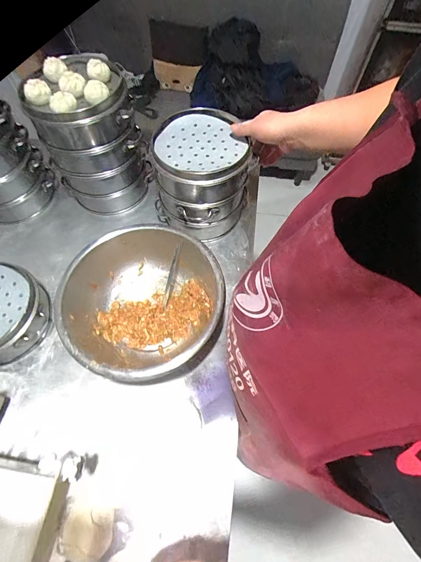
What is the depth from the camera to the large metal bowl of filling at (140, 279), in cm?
56.3
